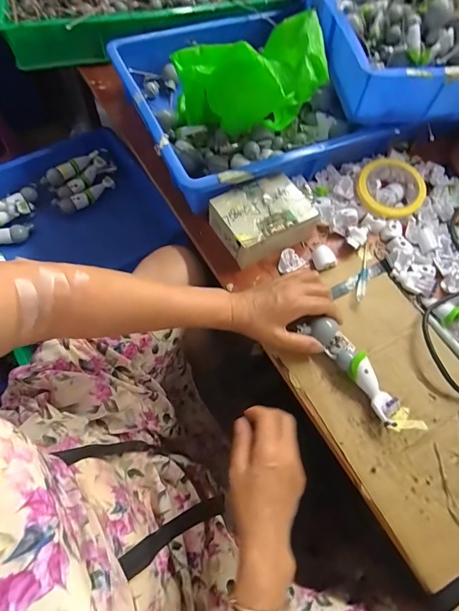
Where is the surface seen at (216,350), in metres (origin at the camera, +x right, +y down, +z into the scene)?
(-0.033, 0.114, 0.916)

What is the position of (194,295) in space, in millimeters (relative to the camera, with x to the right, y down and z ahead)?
(-40, -12, 407)

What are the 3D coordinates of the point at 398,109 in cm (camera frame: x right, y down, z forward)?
(24.4, -28.2, 51.9)

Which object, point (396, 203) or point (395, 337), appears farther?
point (396, 203)

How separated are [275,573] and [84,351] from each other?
0.323 m

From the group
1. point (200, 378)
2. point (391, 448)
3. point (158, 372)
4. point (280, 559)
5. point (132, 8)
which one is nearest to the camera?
point (280, 559)

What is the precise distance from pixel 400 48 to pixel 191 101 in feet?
1.025

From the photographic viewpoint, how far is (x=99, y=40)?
2.213 feet

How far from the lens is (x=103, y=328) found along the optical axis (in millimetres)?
368

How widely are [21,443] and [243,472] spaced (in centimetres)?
21.4

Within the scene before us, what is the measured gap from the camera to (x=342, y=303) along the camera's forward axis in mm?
475

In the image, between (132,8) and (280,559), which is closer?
(280,559)

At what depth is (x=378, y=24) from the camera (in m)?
0.549

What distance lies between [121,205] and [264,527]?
2.351ft

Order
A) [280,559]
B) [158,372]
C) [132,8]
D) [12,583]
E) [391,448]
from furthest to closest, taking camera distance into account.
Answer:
[132,8] > [158,372] > [391,448] > [280,559] > [12,583]

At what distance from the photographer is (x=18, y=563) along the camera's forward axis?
17.3 cm

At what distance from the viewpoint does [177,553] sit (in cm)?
40.2

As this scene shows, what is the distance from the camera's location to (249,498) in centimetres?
34.1

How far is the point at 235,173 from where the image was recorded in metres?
0.478

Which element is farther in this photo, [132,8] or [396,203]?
[132,8]

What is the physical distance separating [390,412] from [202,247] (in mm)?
334

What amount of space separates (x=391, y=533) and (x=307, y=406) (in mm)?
145

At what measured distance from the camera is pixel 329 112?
0.572 metres
